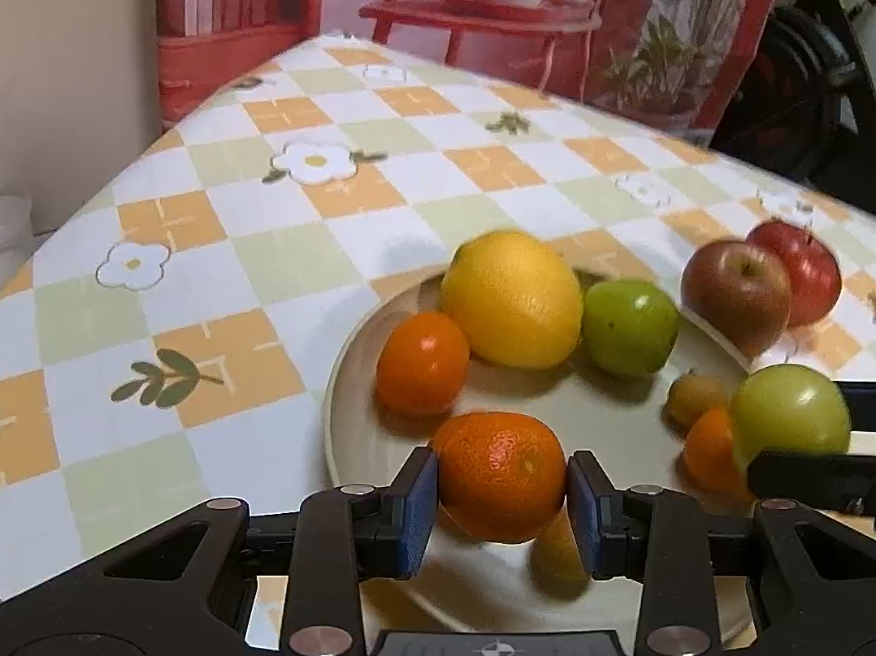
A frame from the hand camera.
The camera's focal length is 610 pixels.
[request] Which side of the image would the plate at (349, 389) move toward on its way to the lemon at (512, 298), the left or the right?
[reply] right
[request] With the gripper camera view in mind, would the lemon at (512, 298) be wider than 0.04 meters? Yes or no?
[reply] yes
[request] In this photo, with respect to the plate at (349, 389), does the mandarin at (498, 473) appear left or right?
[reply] right
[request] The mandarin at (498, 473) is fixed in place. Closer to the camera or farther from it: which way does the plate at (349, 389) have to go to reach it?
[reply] closer
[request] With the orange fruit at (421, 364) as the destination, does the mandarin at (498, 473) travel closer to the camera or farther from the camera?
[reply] farther
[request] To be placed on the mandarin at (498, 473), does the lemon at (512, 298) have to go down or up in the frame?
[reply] down
